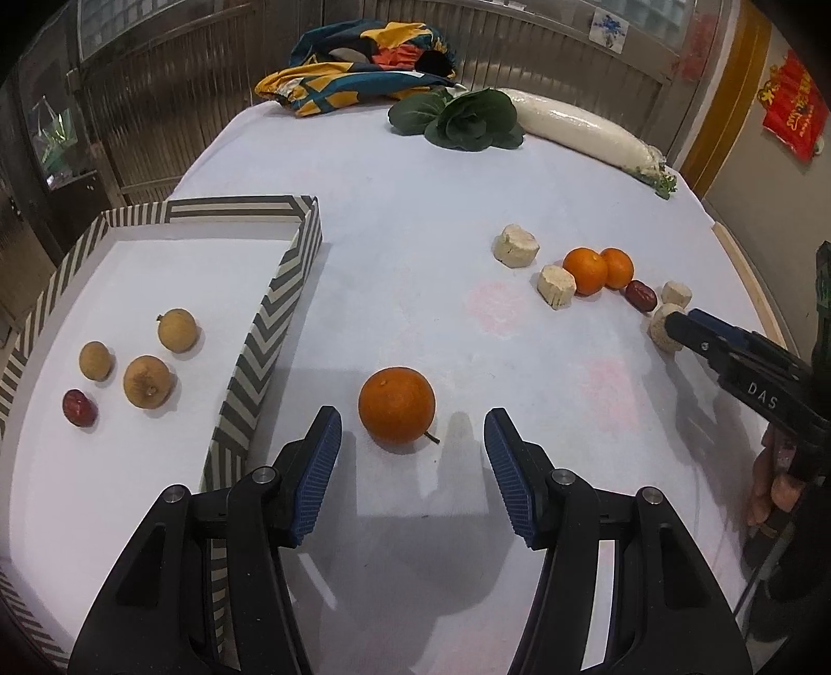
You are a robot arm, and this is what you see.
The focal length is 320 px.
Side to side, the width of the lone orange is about 3.1 cm.
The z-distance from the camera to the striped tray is 13.3 cm.
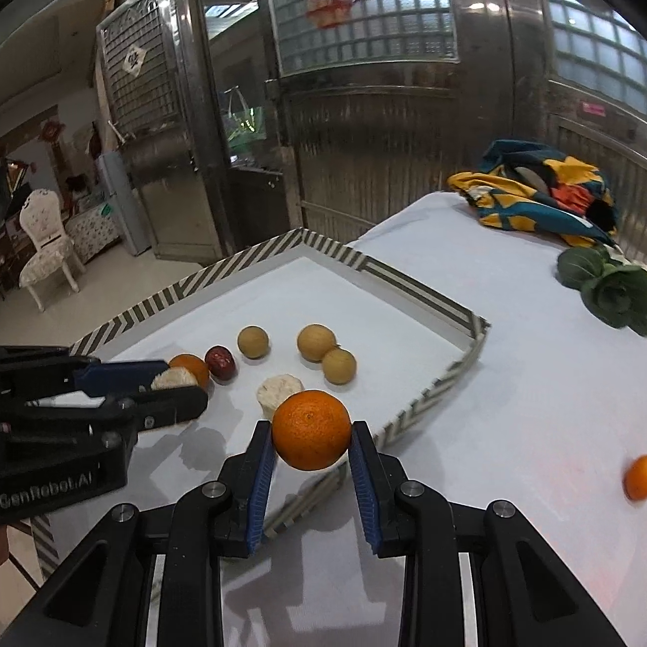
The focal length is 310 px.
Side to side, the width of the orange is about 3.0 cm.
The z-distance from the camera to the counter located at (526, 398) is 18.1 cm.
